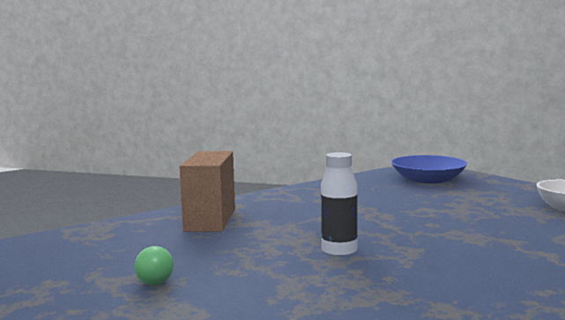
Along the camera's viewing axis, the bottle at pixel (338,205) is 67.6 cm out.
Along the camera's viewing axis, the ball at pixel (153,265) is 59.5 cm out.
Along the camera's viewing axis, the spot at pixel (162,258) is 60.1 cm out.
